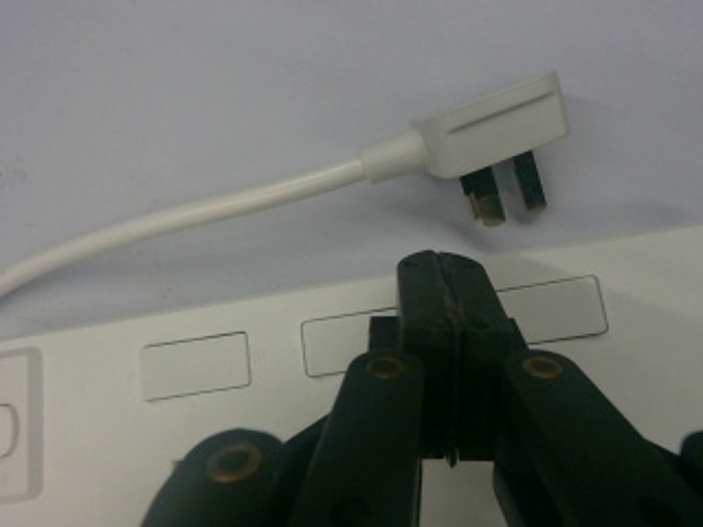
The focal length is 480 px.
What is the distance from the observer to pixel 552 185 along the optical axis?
0.137 m

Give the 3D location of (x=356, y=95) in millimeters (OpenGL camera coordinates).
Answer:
(2, 55, -156)

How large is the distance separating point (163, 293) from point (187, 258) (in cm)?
1.4

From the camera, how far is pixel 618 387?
10.3 centimetres

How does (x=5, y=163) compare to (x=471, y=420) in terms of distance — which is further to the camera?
(x=5, y=163)

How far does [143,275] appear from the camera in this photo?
16.2cm

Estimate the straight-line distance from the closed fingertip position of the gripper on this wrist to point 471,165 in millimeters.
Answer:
31

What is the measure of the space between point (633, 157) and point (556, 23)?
0.049 m

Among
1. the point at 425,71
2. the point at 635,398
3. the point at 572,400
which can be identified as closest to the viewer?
the point at 572,400

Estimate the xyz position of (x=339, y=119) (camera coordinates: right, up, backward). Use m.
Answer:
(-0.004, 0.047, -0.156)

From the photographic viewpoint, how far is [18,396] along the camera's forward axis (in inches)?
5.31

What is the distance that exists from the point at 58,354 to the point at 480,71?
14.7cm

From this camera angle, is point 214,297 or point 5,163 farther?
point 5,163

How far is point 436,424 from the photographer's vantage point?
0.078 metres

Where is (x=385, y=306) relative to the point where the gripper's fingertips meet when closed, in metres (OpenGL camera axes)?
(-0.010, -0.004, -0.007)

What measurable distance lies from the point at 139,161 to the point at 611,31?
0.159 m

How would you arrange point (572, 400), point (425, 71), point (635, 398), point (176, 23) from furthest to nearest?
point (176, 23) → point (425, 71) → point (635, 398) → point (572, 400)

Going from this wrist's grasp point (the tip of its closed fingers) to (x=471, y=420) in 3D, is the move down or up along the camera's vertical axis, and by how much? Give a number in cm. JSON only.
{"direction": "down", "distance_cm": 1.9}

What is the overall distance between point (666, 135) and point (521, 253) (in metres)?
0.065

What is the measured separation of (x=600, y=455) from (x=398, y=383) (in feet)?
0.088

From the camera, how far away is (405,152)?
0.122 m

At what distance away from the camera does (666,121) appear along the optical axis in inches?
5.19

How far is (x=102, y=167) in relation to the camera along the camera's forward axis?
0.173m

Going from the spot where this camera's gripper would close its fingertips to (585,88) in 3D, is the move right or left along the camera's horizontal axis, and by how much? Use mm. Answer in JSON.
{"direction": "right", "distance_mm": 52}

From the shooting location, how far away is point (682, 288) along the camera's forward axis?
103 mm

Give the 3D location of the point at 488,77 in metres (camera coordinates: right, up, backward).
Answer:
(0.043, 0.058, -0.147)

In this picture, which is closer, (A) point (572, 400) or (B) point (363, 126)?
(A) point (572, 400)
